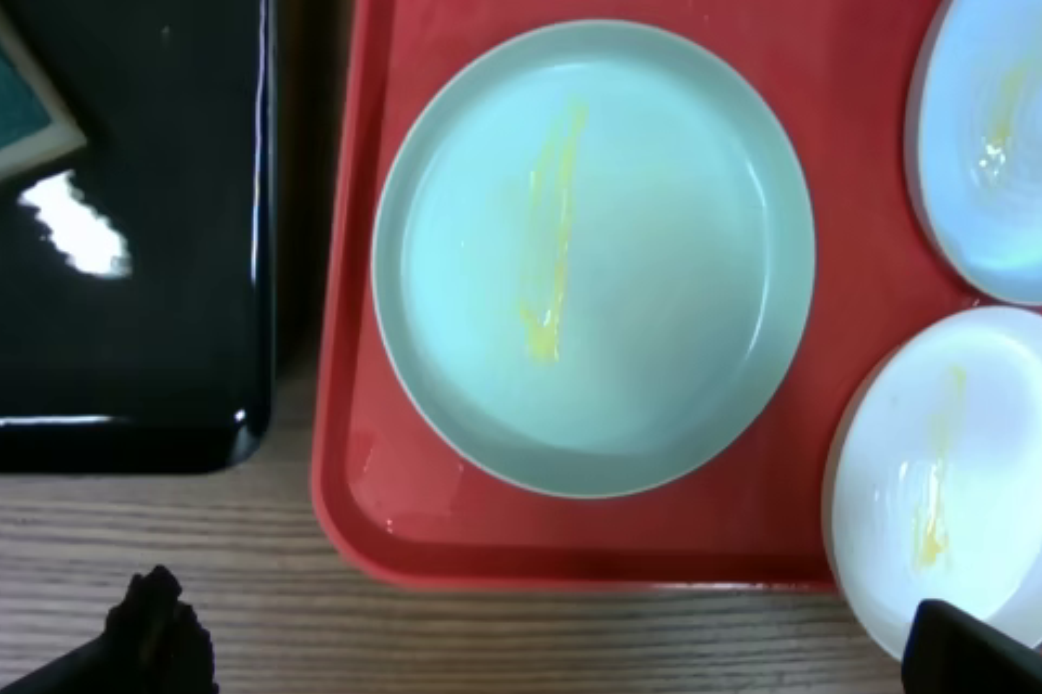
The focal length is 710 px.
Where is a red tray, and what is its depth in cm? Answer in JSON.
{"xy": [432, 525], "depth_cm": 29.9}
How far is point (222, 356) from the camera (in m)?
0.260
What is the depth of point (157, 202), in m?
0.245
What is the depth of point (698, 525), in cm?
33.5
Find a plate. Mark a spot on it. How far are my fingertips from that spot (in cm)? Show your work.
Where the fingertips would meet: at (550, 639), depth ≈ 9.5 cm
Plate: at (594, 233), depth ≈ 29.0 cm
Ahead = object depth - fingertip depth = 29.0 - 9.5 = 19.5 cm
Right of the fingertips ≈ 1.6 cm
Down from the fingertips ≈ -9.8 cm
Distance = √(ahead² + right² + down²) = √(19.5² + 1.6² + (-9.8)²) = 21.9 cm
